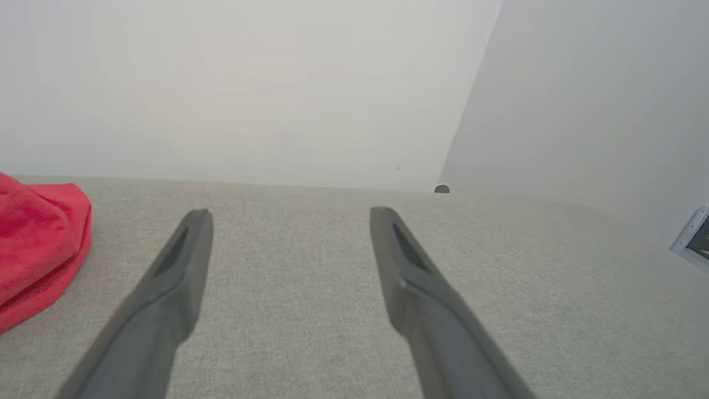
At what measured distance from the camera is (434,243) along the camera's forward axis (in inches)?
16.12

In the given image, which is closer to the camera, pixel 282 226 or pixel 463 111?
pixel 282 226

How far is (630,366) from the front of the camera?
339mm

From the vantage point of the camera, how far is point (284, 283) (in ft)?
1.044

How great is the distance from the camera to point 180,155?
612 millimetres

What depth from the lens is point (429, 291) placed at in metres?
0.079

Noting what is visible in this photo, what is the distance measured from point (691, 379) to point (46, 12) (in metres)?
0.761

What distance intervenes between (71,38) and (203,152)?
25.1 centimetres

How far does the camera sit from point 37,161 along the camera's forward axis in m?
0.529

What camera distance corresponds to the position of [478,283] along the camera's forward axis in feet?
1.223

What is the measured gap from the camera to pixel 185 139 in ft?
1.969

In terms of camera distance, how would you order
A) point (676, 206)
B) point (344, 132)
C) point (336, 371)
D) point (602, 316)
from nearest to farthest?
point (336, 371)
point (602, 316)
point (344, 132)
point (676, 206)

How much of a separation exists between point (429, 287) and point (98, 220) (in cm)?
35.8

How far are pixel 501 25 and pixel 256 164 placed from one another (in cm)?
49.5

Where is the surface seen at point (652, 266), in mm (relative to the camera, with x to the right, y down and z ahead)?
(319, 71, 476)

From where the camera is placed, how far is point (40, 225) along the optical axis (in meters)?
0.234

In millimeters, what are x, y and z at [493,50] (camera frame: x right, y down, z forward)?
(250, -269, 727)

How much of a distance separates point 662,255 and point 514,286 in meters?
0.249

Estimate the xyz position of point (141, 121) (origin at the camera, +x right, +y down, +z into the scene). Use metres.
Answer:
(-0.324, -0.117, 0.558)

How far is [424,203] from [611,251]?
0.208 m

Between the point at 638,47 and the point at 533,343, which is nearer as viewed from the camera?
the point at 533,343

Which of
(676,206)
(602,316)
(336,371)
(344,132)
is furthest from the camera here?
(676,206)
